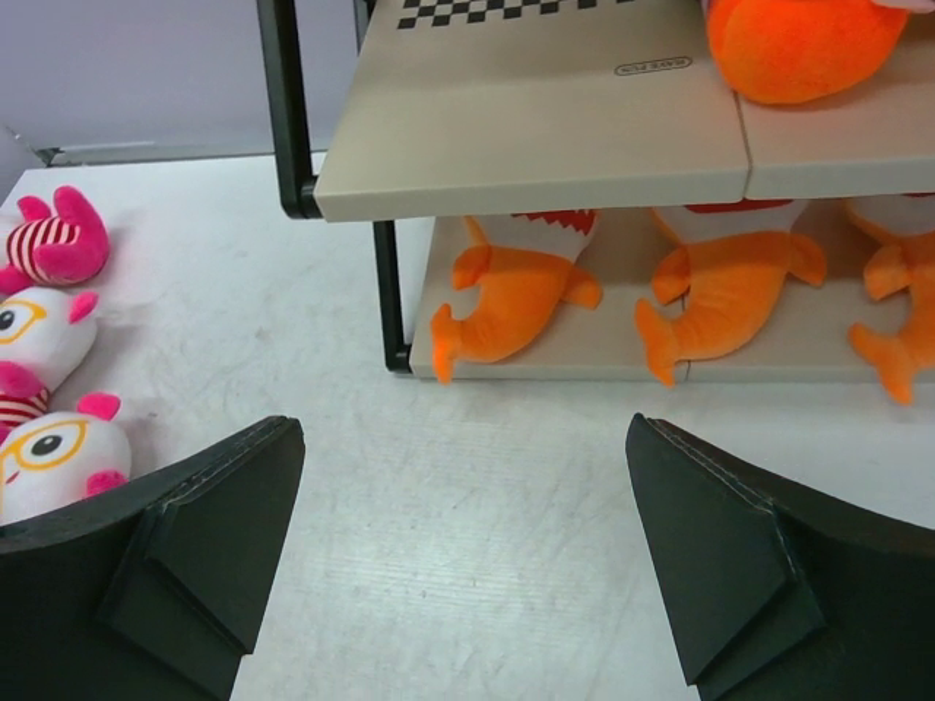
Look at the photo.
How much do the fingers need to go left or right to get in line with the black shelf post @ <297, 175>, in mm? 93 millimeters to the left
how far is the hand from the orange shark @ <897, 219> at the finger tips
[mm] around 423 millimeters
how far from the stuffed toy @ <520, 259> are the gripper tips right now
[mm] around 318 millimeters
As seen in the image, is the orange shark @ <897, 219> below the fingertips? no
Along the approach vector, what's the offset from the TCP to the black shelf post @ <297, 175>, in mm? around 207 millimeters
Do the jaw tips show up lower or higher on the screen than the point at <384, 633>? higher
